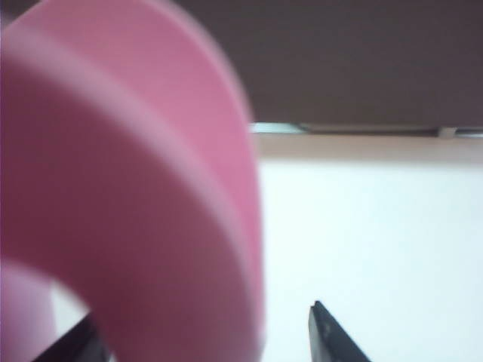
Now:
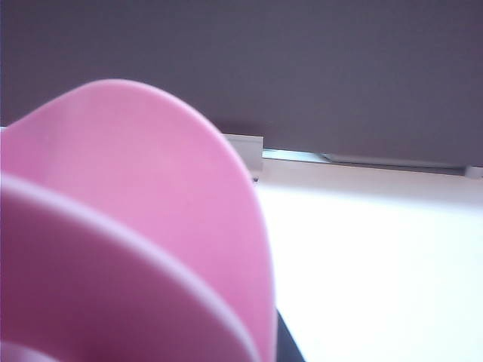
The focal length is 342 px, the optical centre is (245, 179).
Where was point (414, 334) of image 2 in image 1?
[412, 283]
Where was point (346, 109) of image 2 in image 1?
[322, 77]
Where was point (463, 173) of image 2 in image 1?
[436, 135]
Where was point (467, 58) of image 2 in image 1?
[437, 19]
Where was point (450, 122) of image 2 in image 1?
[423, 85]
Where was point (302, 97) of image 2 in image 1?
[278, 66]
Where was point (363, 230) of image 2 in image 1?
[349, 193]
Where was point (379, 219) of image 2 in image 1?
[363, 182]
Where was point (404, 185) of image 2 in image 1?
[382, 149]
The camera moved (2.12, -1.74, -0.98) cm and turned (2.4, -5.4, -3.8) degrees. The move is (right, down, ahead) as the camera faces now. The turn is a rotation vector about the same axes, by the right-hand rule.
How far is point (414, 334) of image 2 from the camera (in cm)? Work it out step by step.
Same point in image 1: (412, 283)
Lens distortion: small
With the camera's turn undone = (412, 283) rotated by (-2.4, 5.4, 3.8) degrees = (448, 318)
Parallax in x = 448 − 414 = 34 px
Pixels from centre = 448 − 245 = 203 px
Depth = (focal length × move right − pixels from centre × move ahead) ÷ parallax = (342 × 2.12 − 203 × (-0.98)) ÷ 34 = (725.04 − (-198.94)) ÷ 34 = 923.98 ÷ 34 = 27.2 cm
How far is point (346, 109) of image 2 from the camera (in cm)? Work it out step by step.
Same point in image 1: (322, 77)
Lens distortion: small
With the camera's turn undone = (322, 77) rotated by (-2.4, 5.4, 3.8) degrees = (362, 96)
Parallax in x = 362 − 346 = 16 px
Pixels from centre = 362 − 245 = 117 px
Depth = (focal length × move right − pixels from centre × move ahead) ÷ parallax = (342 × 2.12 − 117 × (-0.98)) ÷ 16 = (725.04 − (-114.66)) ÷ 16 = 839.7 ÷ 16 = 52.5 cm
